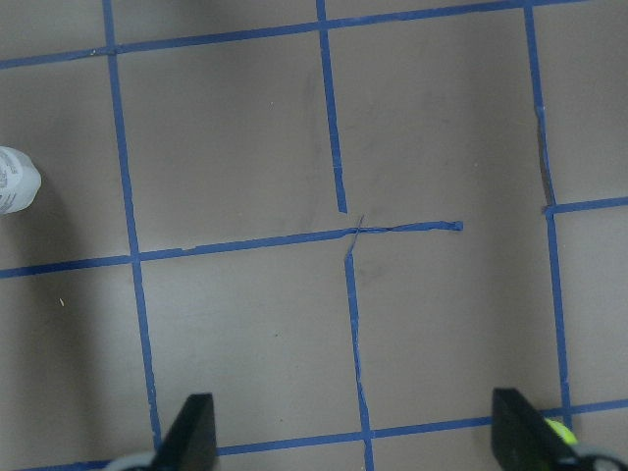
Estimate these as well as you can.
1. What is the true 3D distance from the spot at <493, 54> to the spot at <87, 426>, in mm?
Approximately 635 millimeters.
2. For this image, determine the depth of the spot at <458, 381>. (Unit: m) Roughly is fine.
Approximately 0.53 meters.
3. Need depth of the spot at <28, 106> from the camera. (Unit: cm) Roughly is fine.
Approximately 52 centimeters.
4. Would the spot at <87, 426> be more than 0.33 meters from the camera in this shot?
Yep.
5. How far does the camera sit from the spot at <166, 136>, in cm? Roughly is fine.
Approximately 52 centimeters.
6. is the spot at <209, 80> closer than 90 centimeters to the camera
Yep.
